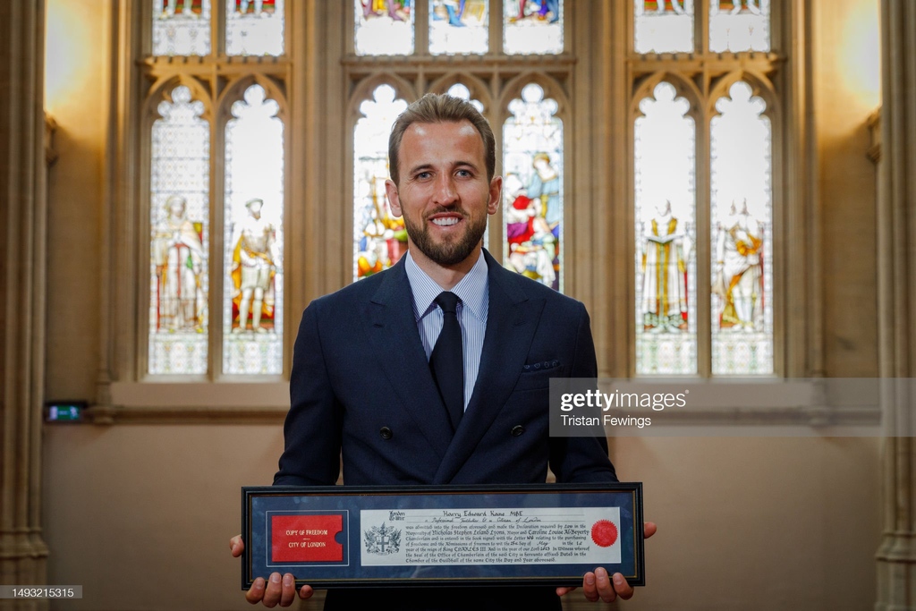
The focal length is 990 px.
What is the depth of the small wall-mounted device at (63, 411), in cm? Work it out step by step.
Edges: (44, 406), (87, 406)
Real size ≈ 36.8 cm
Apparent size = 87 − 44 = 43 px
Distance = focal length × real size ÷ apparent size = 990 × 36.8 ÷ 43 = 847.3 cm
